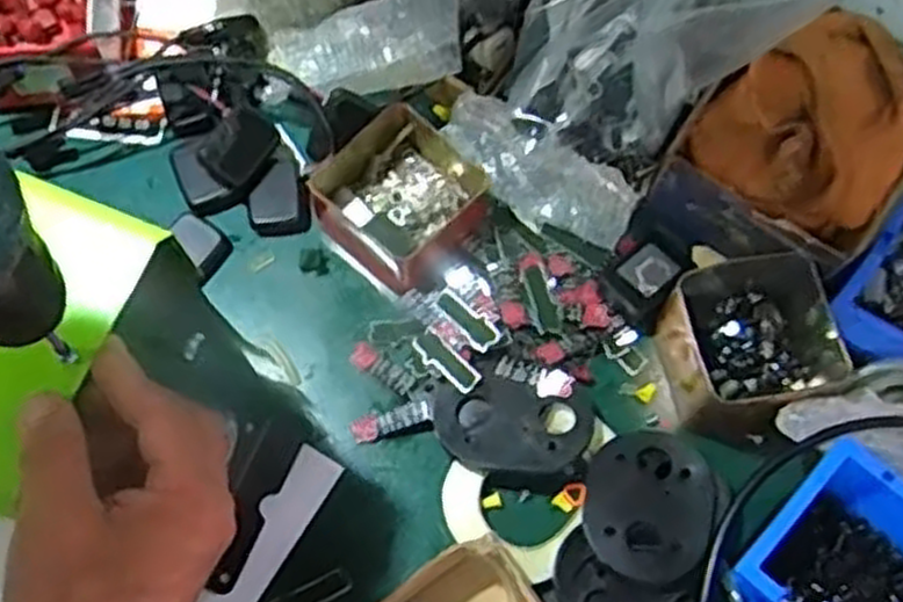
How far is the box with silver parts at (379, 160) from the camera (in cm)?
67.5
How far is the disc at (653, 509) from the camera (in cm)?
60.0
